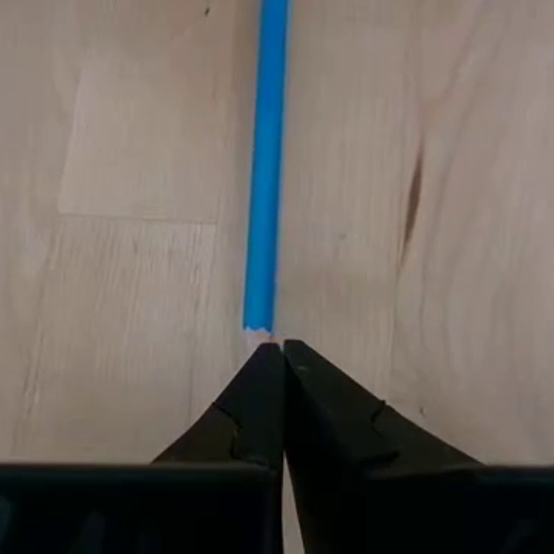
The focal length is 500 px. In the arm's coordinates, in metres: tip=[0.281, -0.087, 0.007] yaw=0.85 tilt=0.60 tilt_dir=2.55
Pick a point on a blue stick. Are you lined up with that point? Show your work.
Blue stick: at (271, 66)
Where the gripper would land if lowered vertically: (269, 372)
Gap right in the image ~ 0.002 m
Gap up in the image ~ 0.081 m
Image right, in the arm's axes = (cos(yaw), sin(yaw)) = (cos(0.85), sin(0.85)) = (0.660, 0.751)
Image up, in the arm's axes = (-sin(yaw), cos(yaw)) = (-0.751, 0.660)
Move = gap right * image right + gap up * image up = 0.002 * (0.660, 0.751) + 0.081 * (-0.751, 0.660) = (-0.060, 0.055) m
New position = tip + move = (0.281, -0.087) + (-0.060, 0.055) = (0.221, -0.032) m
Length of the move = sqrt((-0.060)**2 + 0.055**2) = 0.081 m
Lined up (within 0.02 m)? 0.081 >= 0.02, so no
